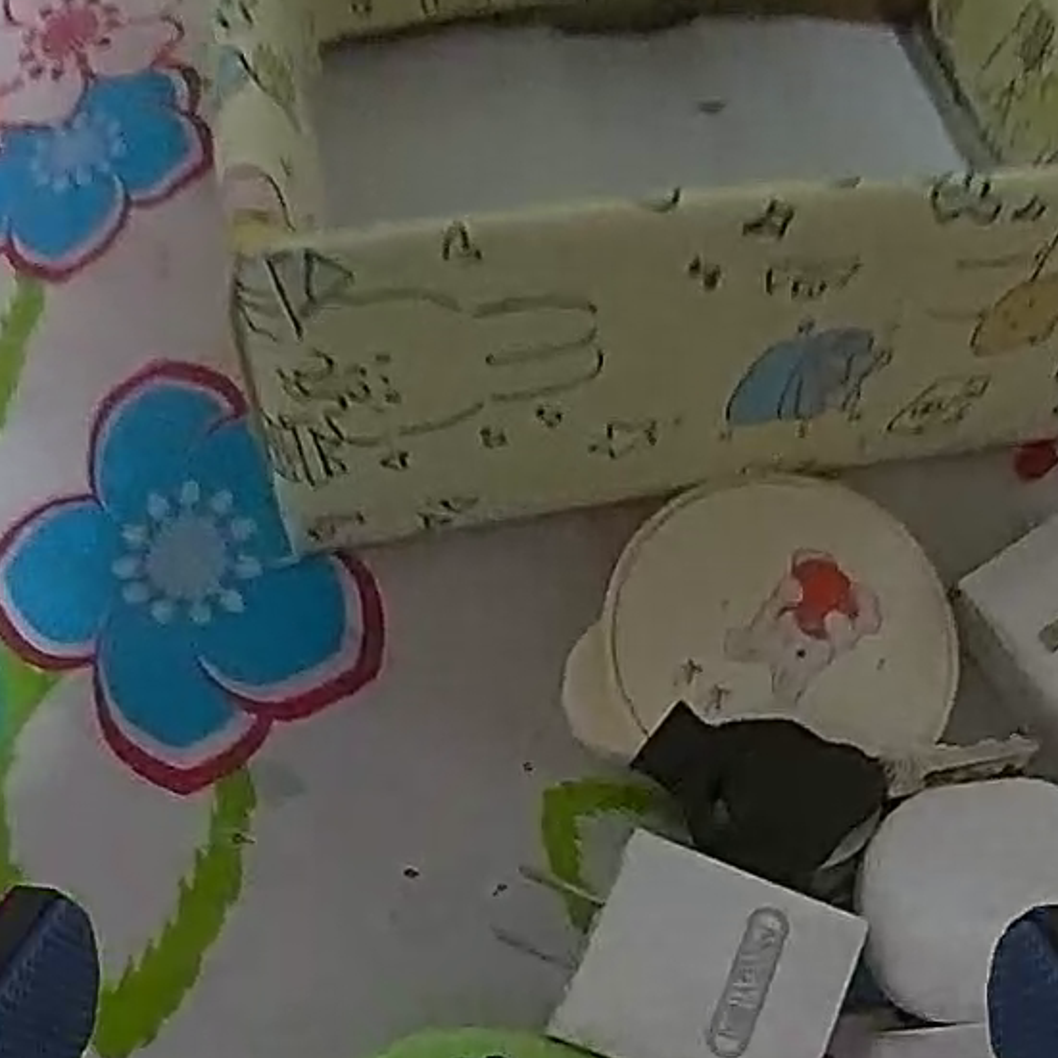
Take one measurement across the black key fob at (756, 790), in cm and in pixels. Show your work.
True size ≈ 4.3 cm
Opposite edges: (646, 742), (855, 834)
Apparent size = √((855 - 646)² + (834 - 742)²) = 228 px
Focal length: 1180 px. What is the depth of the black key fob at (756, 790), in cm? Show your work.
Distance = focal length × true size / apparent size = 1180 × 4.3 / 228 = 22.3 cm
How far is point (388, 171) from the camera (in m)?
0.27
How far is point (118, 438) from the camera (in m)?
0.25
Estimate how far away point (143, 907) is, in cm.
21.1
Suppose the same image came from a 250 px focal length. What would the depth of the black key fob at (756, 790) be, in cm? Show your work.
Distance = focal length × true size / apparent size = 250 × 4.3 / 228 = 4.7 cm
